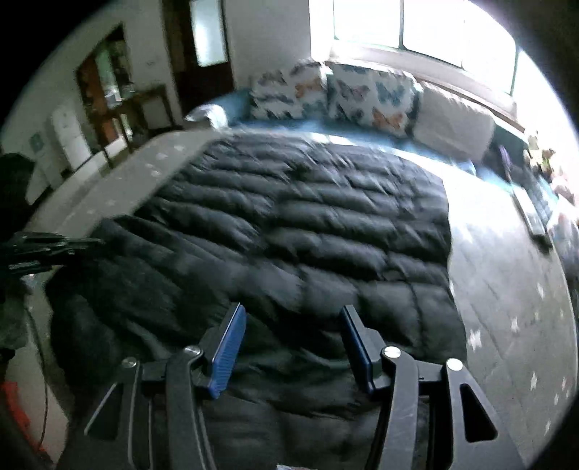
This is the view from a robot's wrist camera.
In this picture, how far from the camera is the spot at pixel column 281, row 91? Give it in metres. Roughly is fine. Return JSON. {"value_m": 1.22}
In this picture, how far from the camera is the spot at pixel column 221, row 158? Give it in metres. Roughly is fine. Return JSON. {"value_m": 0.32}
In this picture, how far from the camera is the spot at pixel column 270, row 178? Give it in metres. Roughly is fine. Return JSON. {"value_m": 0.28}
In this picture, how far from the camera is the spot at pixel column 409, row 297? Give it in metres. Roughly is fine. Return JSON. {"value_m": 0.15}
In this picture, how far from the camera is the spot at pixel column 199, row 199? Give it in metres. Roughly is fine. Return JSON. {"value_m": 0.25}
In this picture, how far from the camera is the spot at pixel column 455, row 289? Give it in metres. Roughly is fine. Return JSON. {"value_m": 0.19}
